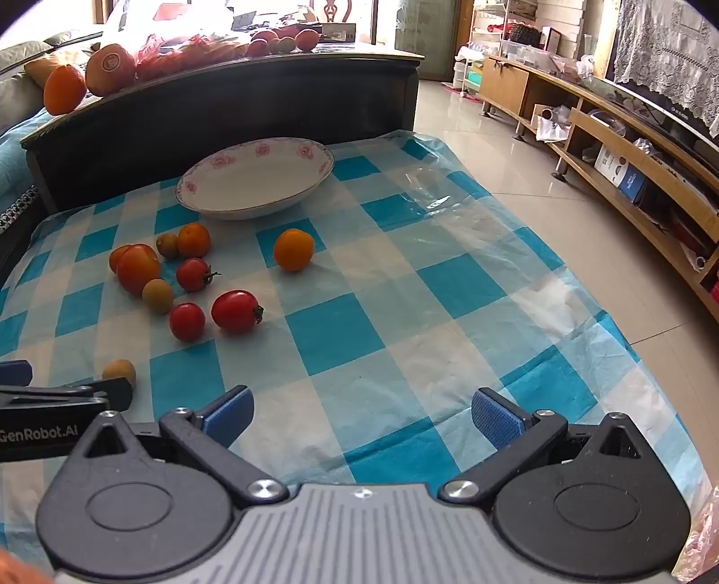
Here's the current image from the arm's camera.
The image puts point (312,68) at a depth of 346 mm.
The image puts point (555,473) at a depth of 51 mm.
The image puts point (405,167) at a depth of 391 mm.
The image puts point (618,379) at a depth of 194 mm.
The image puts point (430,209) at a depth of 330 mm.
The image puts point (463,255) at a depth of 286 mm.
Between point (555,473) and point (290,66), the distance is 467 mm.
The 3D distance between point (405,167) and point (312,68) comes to 184 mm.
